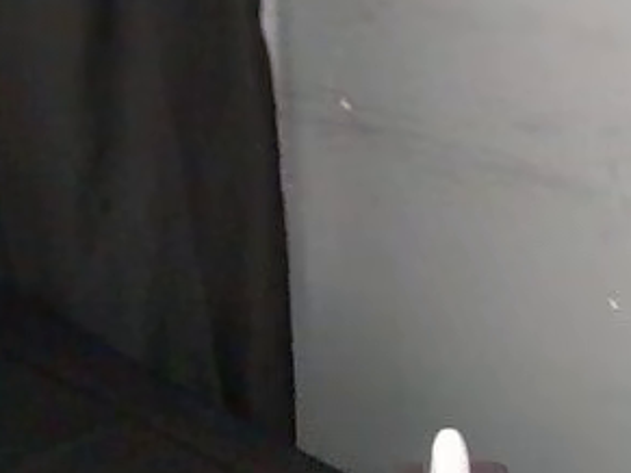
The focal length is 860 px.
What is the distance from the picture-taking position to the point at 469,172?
2.767ft

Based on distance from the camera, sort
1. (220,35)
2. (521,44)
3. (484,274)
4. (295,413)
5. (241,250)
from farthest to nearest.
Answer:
(295,413), (241,250), (220,35), (484,274), (521,44)

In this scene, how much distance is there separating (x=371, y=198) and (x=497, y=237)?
16.2cm

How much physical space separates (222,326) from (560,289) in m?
0.430

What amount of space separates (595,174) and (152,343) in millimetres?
570

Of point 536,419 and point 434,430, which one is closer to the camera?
point 536,419

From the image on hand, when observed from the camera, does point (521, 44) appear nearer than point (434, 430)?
Yes

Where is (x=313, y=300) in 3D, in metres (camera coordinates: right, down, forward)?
(-0.001, 0.077, 1.063)

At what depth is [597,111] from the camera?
0.728m

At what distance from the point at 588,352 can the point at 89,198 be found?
56.1 cm

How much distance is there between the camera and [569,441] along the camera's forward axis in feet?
2.831

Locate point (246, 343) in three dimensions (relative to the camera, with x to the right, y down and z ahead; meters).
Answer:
(-0.082, 0.129, 1.063)

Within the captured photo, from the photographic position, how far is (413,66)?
33.44 inches

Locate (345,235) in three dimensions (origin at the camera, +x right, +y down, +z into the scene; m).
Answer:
(0.036, -0.003, 0.990)

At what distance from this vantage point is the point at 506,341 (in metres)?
0.877

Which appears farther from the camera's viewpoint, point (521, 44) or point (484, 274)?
point (484, 274)

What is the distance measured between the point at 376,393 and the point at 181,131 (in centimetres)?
38.6

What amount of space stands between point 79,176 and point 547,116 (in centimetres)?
51.5

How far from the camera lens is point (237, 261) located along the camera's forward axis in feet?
3.360

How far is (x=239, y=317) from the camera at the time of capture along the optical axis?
1.051 meters

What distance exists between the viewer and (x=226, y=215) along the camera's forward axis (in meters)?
1.006

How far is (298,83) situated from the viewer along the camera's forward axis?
96.9 cm

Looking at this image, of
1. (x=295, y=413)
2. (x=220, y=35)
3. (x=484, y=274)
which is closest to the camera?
(x=484, y=274)
